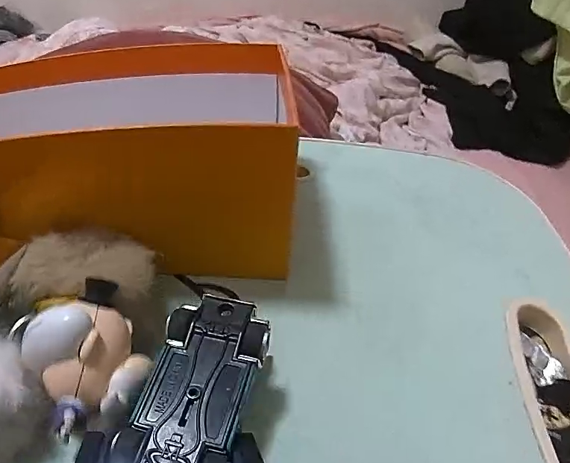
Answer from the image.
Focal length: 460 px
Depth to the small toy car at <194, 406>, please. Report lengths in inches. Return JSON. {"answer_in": 4.1}
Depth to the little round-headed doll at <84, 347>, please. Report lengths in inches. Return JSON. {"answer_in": 4.4}
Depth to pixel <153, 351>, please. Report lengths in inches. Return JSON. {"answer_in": 5.9}
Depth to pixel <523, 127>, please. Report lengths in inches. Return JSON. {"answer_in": 36.1}
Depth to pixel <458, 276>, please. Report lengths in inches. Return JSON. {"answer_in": 7.9}
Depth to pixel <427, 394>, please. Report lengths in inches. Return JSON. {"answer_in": 5.8}
